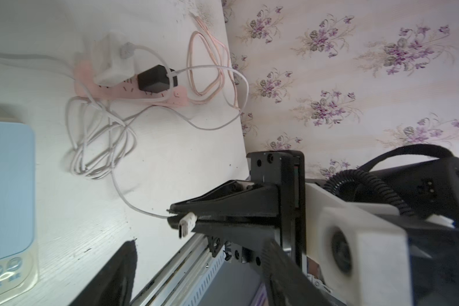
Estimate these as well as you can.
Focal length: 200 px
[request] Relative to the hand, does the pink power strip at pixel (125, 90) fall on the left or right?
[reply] left
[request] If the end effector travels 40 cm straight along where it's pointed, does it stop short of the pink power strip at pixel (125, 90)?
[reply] no
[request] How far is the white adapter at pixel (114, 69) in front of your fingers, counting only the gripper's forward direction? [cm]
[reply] 19.5 cm
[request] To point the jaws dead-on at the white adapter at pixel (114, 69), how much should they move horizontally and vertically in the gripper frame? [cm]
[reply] 10.9 cm to the left / 5.0 cm up
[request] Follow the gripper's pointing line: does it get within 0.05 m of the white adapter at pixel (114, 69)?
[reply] no
